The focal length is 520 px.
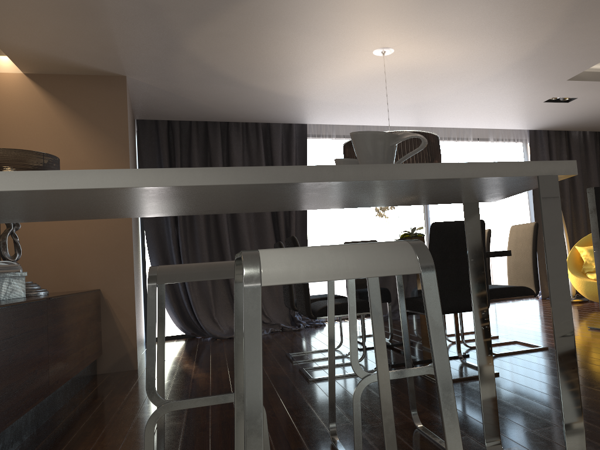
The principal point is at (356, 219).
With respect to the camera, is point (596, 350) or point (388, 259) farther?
point (596, 350)

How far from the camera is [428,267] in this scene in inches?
37.1

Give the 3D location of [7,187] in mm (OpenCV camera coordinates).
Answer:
(-710, -66, 1049)

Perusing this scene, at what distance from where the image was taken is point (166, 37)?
379 centimetres

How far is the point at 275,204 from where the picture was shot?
1.61m

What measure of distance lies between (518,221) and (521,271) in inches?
163

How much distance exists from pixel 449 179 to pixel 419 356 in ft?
8.91

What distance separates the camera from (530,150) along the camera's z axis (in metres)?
7.79

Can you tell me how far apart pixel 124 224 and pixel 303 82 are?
2072 millimetres

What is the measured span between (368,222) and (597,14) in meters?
3.91

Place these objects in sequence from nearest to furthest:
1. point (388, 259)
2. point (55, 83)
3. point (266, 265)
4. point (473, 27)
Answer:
1. point (266, 265)
2. point (388, 259)
3. point (473, 27)
4. point (55, 83)

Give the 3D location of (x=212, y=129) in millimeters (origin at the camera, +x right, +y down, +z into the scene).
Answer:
(-1729, -1092, 6207)

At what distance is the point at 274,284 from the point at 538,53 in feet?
14.6

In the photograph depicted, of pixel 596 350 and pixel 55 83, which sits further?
pixel 55 83

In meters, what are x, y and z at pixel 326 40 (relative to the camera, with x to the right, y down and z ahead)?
(-0.24, -1.41, 4.05)

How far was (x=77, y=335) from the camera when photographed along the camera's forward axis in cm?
346

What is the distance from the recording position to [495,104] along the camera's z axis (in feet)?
20.1

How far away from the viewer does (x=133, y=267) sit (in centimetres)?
434

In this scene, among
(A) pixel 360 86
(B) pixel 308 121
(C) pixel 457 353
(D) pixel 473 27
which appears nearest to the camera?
(C) pixel 457 353

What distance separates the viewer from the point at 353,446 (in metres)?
2.14

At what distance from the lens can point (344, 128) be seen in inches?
279

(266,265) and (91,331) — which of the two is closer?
(266,265)

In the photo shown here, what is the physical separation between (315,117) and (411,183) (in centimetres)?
497
